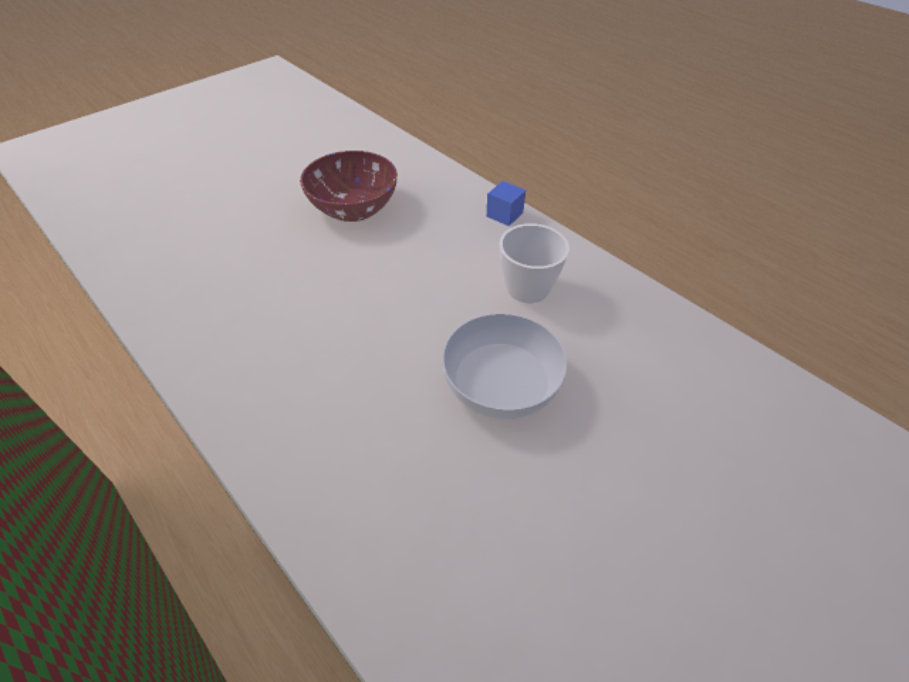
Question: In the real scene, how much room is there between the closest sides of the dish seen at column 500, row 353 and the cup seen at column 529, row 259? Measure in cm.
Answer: roughly 5 cm

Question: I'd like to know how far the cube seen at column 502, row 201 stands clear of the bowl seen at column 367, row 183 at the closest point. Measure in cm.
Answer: roughly 12 cm

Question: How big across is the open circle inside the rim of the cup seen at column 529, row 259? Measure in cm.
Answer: roughly 7 cm

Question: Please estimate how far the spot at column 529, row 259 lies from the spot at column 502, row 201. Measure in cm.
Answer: roughly 10 cm

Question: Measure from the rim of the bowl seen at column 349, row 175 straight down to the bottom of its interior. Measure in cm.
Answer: roughly 4 cm

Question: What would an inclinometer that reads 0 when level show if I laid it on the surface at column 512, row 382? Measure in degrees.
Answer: roughly 0 degrees

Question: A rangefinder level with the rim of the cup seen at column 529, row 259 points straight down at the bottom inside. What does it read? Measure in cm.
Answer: roughly 6 cm

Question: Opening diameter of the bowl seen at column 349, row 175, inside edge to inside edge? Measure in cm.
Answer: roughly 12 cm

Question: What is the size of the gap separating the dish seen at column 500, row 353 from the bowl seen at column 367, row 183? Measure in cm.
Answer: roughly 23 cm

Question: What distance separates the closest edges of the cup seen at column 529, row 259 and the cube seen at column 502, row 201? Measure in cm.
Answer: roughly 8 cm

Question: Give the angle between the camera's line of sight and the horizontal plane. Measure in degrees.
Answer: roughly 49 degrees

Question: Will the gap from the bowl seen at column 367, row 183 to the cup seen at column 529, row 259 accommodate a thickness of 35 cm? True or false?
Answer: false

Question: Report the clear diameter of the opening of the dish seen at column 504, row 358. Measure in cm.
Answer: roughly 12 cm

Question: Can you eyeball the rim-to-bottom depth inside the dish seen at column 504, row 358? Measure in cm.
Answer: roughly 3 cm

